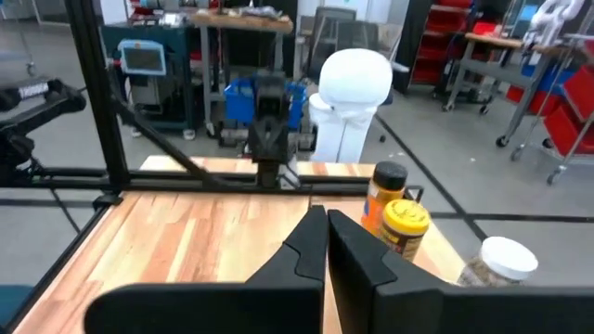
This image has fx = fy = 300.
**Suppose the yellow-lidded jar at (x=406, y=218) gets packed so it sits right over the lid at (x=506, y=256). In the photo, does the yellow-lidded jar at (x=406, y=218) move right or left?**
right

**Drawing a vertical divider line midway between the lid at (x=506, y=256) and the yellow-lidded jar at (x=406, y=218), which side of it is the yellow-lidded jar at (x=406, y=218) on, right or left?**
left

